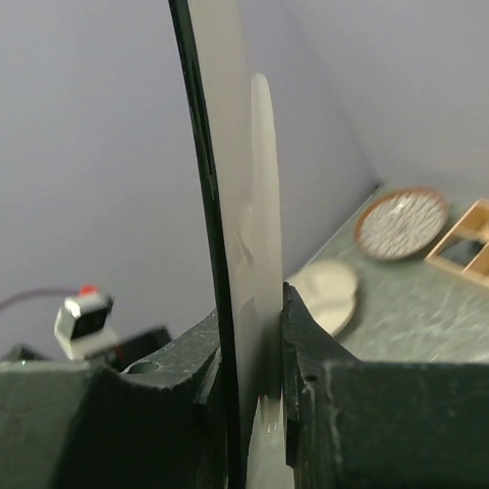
Input: Would a 10 centimeters slot accommodate the plate seen at (400, 223) widthwise?
Output: No
